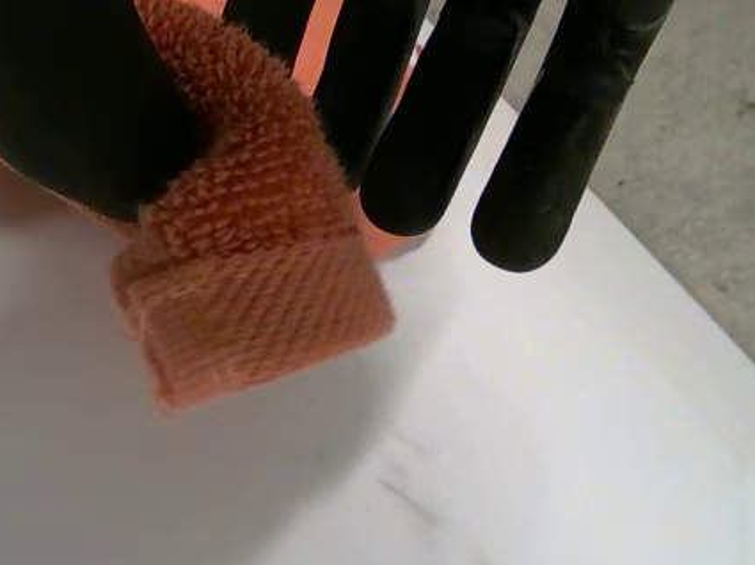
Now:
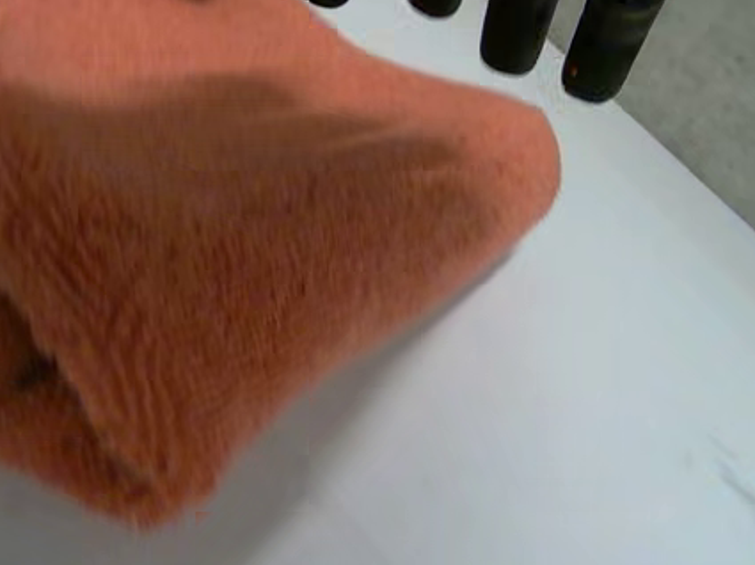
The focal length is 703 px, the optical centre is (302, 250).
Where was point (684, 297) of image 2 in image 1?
[448, 249]
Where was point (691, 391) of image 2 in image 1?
[393, 360]
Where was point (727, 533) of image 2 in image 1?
out of view
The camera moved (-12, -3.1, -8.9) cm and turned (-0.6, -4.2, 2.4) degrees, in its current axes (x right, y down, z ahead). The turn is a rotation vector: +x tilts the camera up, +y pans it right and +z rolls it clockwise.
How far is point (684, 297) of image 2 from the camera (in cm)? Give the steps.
In image 1: (448, 249)
Lens distortion: small
Corrected for the turn = (448, 249) rotated by (0.6, 4.2, -2.4) degrees = (502, 234)
Parallax in x = 502 - 684 = -182 px
Pixels from centre = 502 - 302 = 200 px
Depth = (focal length * move right - pixels from centre * move ahead) / parallax = (703 * (-12) - 200 * (-8.9)) / (-182) = (-8436 - (-1780)) / (-182) = -6656 / (-182) = 36.6 cm
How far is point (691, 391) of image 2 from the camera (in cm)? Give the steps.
In image 1: (393, 360)
Lens distortion: small
Corrected for the turn = (393, 360) rotated by (0.6, 4.2, -2.4) degrees = (450, 349)
Parallax in x = 450 - 691 = -241 px
Pixels from centre = 450 - 302 = 148 px
Depth = (focal length * move right - pixels from centre * move ahead) / parallax = (703 * (-12) - 148 * (-8.9)) / (-241) = (-8436 - (-1317.2)) / (-241) = -7118.8 / (-241) = 29.5 cm
